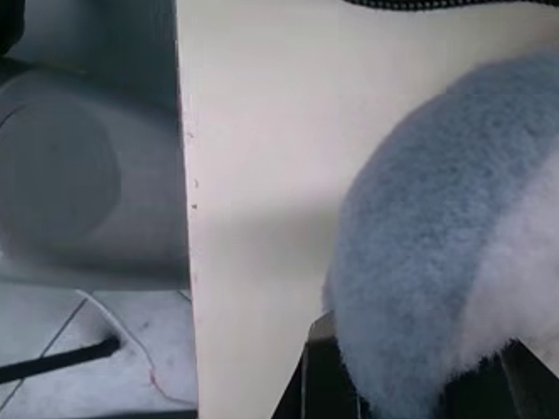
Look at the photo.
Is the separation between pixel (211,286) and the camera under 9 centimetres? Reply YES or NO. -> NO
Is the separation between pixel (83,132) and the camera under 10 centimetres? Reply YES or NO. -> NO
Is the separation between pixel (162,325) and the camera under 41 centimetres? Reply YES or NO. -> NO
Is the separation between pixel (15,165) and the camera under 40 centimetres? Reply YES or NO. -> YES
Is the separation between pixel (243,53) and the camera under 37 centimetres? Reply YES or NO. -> YES
